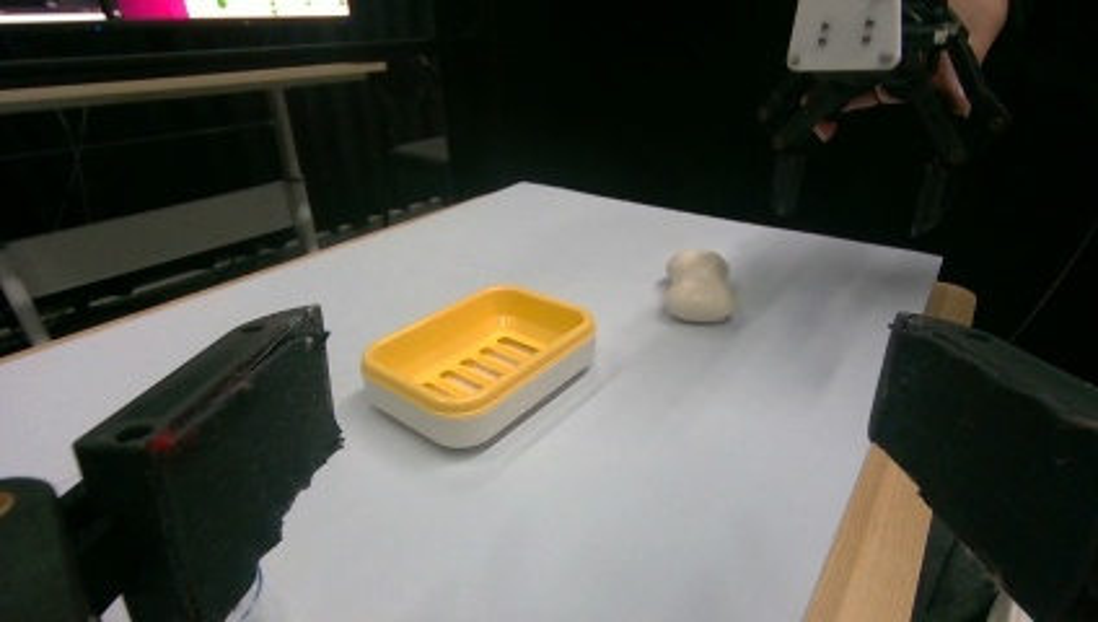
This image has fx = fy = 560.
The dish at (x=480, y=361) or the soap: which is wider in real life?
Options: the soap | the dish
=> the dish
Answer right or left: where is the soap relative to the dish at (x=480, y=361) in the photo?
Options: left | right
=> right
